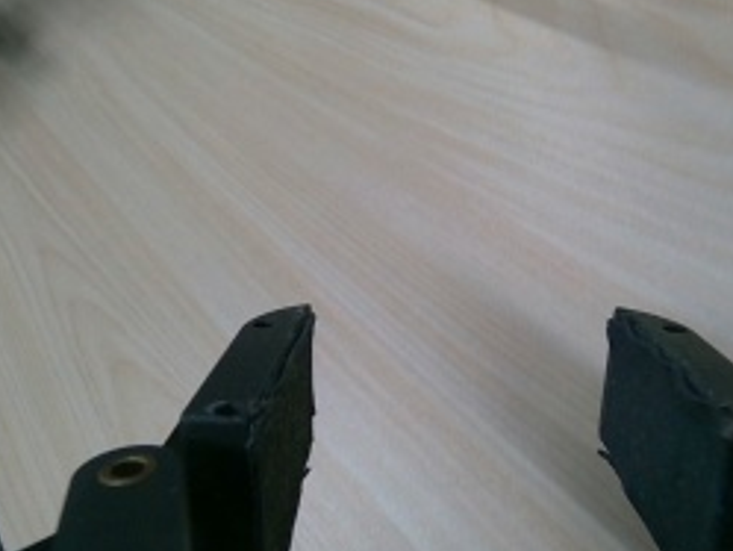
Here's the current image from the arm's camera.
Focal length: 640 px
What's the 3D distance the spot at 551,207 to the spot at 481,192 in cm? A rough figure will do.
2
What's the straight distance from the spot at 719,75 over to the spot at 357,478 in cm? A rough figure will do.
14
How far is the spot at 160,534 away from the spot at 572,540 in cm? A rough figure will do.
11
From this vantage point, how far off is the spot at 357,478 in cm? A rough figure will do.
17
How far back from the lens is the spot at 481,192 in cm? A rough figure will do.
18
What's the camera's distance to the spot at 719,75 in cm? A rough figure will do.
16
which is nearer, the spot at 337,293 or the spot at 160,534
spot at 160,534
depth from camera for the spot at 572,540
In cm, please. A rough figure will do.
13
